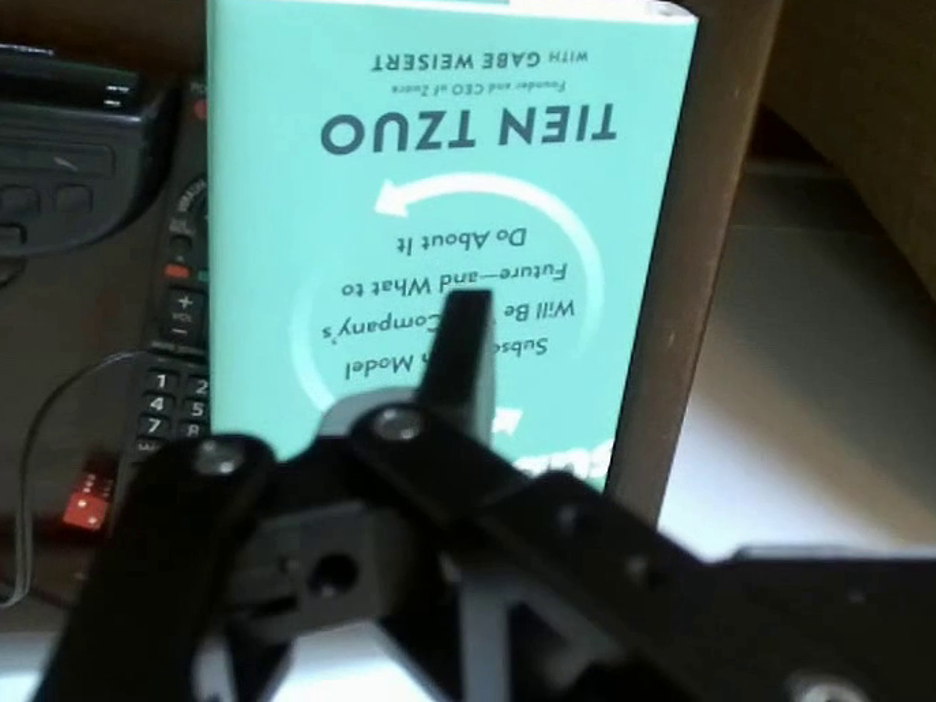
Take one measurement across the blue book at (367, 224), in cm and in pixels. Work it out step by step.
True size ≈ 15.6 cm
Edges: (209, 213), (651, 244)
Size in pixels = √((651 − 209)² + (244 − 213)²) = 443 px
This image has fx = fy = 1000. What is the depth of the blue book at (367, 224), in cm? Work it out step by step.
Depth = focal length × true size ÷ size in pixels = 1000 × 15.6 ÷ 443 = 35.2 cm
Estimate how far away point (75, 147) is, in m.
0.317
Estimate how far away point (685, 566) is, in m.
0.085
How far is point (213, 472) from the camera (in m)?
0.103
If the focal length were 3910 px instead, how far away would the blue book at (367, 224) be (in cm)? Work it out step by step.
Depth = focal length × true size ÷ size in pixels = 3910 × 15.6 ÷ 443 = 137.7 cm
